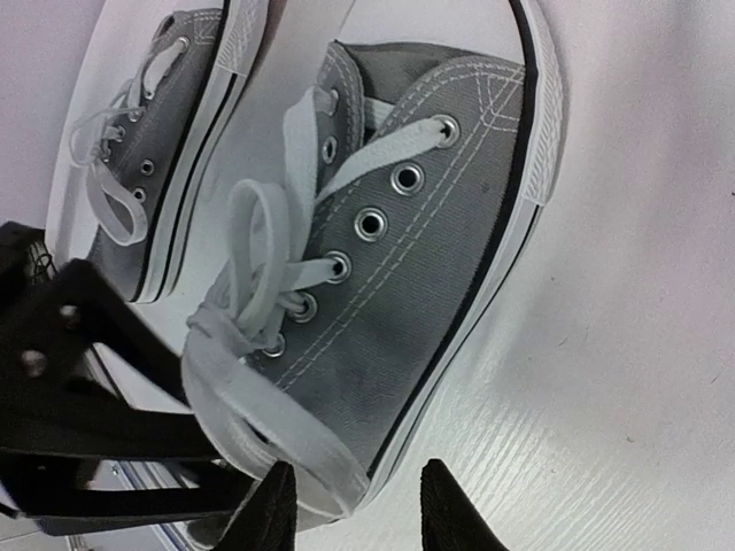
what is distance of the shoe at (x=369, y=263) to the camera
4.4 inches.
How much up or down, in tool terms, separates the jaws' aim from the shoe at (x=369, y=263)?
1.6 inches up.
